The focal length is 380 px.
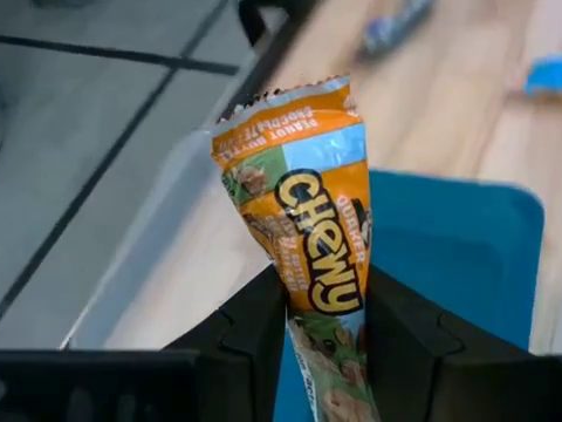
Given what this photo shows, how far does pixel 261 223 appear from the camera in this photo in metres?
0.09

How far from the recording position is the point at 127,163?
181.8 centimetres

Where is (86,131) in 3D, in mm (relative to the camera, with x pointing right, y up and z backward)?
(-1054, 427, -2066)

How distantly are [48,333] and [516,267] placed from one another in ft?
5.54

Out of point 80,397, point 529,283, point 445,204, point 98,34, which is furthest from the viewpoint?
point 98,34

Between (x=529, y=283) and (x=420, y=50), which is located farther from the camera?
(x=420, y=50)

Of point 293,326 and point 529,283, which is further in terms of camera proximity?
point 529,283

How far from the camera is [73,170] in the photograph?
193.0 centimetres

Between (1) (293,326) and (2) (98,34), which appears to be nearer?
(1) (293,326)

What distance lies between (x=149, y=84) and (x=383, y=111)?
198.4 centimetres

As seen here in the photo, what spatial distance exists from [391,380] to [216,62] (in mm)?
2113

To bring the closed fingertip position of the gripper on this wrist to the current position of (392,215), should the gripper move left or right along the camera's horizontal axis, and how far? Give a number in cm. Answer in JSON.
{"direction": "right", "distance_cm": 7.5}

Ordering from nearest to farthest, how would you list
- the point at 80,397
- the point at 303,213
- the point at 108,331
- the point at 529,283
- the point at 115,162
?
the point at 80,397 → the point at 303,213 → the point at 529,283 → the point at 108,331 → the point at 115,162

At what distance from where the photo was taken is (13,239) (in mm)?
1826

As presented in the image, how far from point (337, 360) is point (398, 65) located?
372mm

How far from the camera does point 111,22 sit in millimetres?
2621

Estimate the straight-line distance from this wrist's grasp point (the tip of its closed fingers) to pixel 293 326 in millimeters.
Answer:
18

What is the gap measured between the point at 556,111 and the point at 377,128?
0.484 ft

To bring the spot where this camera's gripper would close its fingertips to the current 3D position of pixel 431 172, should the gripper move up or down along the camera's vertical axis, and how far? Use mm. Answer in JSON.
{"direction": "up", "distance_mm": 53}

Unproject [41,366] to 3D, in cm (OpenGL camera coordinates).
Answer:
(-2.2, -1.4, -3.5)

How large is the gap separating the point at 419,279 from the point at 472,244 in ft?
0.15

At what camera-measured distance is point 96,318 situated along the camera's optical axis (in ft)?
1.18

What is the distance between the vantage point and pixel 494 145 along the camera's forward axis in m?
0.32

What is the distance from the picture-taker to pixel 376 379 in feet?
0.28

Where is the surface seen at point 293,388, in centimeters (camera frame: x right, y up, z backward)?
(0.8, -11.2, -23.7)

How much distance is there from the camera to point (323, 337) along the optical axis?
0.303 ft

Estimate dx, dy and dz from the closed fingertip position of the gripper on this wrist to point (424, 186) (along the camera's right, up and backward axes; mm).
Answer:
(86, 37, -147)
